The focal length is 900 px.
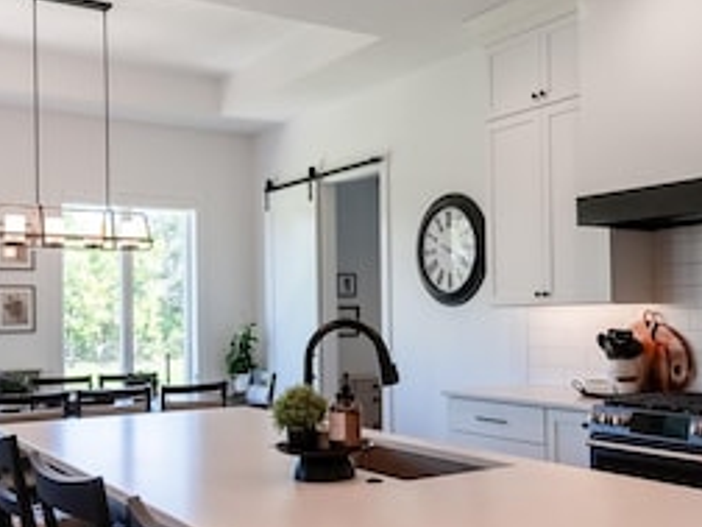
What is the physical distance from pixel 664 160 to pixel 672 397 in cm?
96

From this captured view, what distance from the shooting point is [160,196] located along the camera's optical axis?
7474mm

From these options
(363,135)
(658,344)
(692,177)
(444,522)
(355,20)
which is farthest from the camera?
(363,135)

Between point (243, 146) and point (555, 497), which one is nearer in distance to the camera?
point (555, 497)

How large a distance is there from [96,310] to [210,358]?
3.39ft

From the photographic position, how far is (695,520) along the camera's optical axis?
1.72 metres

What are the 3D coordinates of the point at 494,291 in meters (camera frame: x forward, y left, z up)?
(4.73, -0.76, -0.15)

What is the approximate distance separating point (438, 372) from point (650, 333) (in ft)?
5.60

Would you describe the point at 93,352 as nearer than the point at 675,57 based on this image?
No

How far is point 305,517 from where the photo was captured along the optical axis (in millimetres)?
1815

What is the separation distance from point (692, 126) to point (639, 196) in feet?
1.08

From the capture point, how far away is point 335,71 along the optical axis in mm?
5852

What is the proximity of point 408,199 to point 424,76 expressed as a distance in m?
0.77

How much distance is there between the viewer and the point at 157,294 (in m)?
7.54

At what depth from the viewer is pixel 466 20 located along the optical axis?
4802mm

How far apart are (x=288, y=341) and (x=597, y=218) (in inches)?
152

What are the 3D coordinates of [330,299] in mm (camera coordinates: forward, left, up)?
(6913, 155, -290)

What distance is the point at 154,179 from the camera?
294 inches

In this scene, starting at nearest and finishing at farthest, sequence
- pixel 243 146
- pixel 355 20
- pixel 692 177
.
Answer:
pixel 692 177 < pixel 355 20 < pixel 243 146

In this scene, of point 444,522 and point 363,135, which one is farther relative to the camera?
point 363,135

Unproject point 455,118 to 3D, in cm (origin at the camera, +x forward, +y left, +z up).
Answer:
(545, -63, 86)

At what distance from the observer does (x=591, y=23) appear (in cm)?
388

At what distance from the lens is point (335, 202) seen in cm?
726
